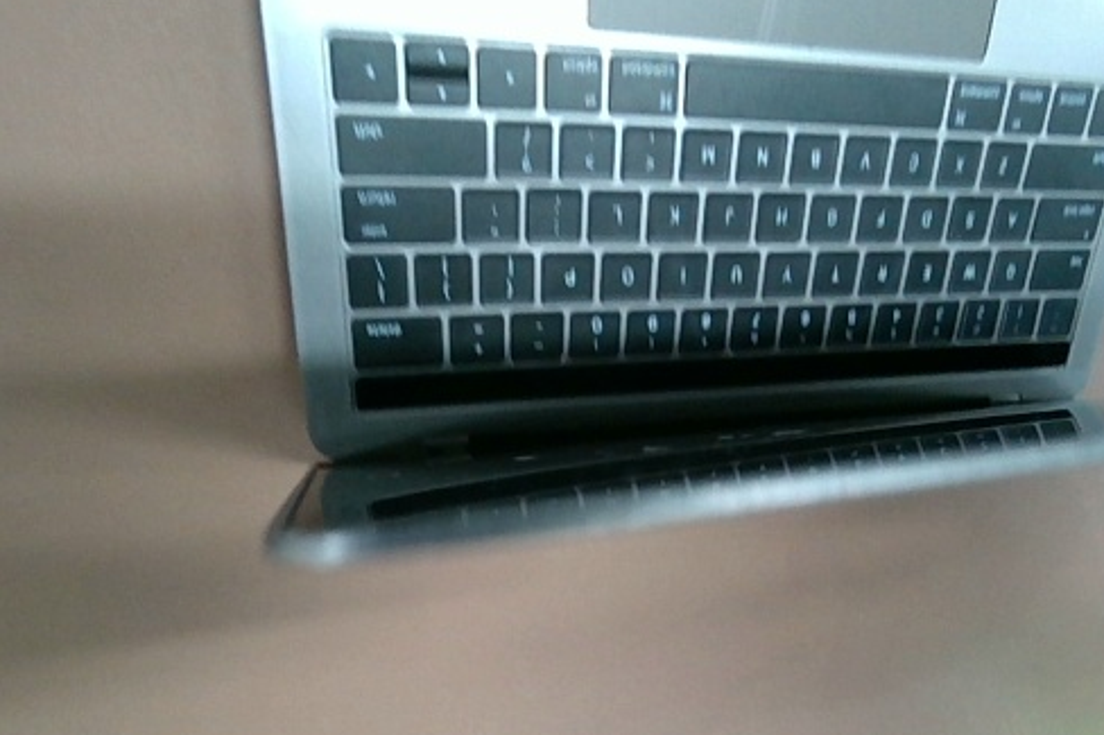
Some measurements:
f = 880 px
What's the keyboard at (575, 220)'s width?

approximately 10.3 centimetres

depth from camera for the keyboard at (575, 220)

approximately 26.4 centimetres

